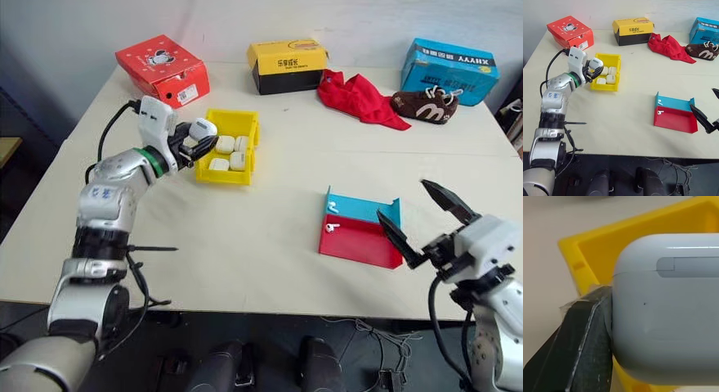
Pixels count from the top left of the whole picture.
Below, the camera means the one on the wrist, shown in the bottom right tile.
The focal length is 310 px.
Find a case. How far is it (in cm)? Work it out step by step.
Position in the image: (699, 306)
Endpoints: (701, 234), (701, 385)
Size in the image = 385 - 234 = 151 px
Real size ≈ 4.4 cm
Depth = focal length · real size / size in the image = 310 · 4.4 / 151 = 9.0 cm
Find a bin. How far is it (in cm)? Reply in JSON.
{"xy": [594, 251], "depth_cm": 23.1}
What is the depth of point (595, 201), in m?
0.457
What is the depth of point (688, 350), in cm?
8.2
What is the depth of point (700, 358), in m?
0.082
